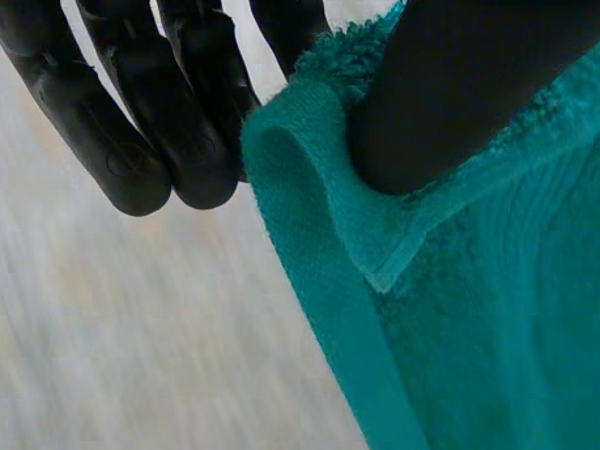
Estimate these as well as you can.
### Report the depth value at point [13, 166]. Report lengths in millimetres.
Looks like 508mm.

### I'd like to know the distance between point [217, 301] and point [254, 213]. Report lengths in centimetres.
My estimate is 9.9cm.

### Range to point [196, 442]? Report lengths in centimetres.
Roughly 51.0cm.

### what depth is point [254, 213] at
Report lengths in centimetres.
Roughly 54.4cm.

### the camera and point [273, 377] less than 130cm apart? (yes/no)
yes

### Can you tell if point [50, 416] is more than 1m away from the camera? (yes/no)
no

